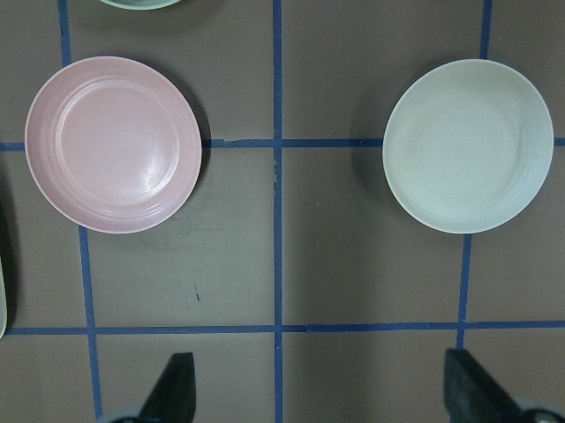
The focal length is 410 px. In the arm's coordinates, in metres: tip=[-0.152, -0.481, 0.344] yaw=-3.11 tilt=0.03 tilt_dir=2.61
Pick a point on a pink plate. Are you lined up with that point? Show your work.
Pink plate: pixel (113, 143)
Spot straight below the gripper: (289, 222)
Gap right in the image ~ -0.208 m
Gap up in the image ~ 0.102 m
Image right, in the arm's axes = (cos(yaw), sin(yaw)) = (cos(-3.11), sin(-3.11)) = (-1.000, -0.032)
Image up, in the arm's axes = (-sin(yaw), cos(yaw)) = (0.032, -1.000)
Move = gap right * image right + gap up * image up = -0.208 * (-1.000, -0.032) + 0.102 * (0.032, -1.000) = (0.211, -0.095) m
Goal = tip + move = (-0.152, -0.481) + (0.211, -0.095) = (0.059, -0.576) m
Length of the move = sqrt(0.211**2 + (-0.095)**2) = 0.231 m
Lined up (within 0.02 m)? 0.231 >= 0.02, so no
